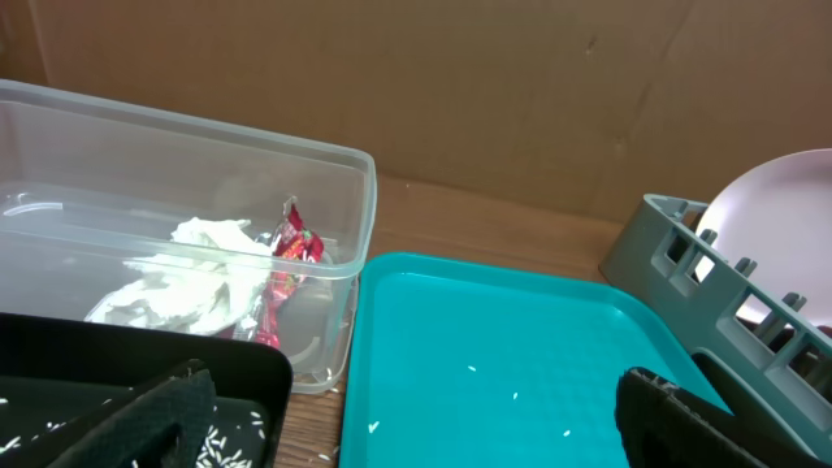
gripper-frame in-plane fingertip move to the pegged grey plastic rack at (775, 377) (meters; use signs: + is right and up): (+0.27, -0.17)
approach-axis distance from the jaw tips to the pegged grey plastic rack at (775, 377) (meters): 0.17
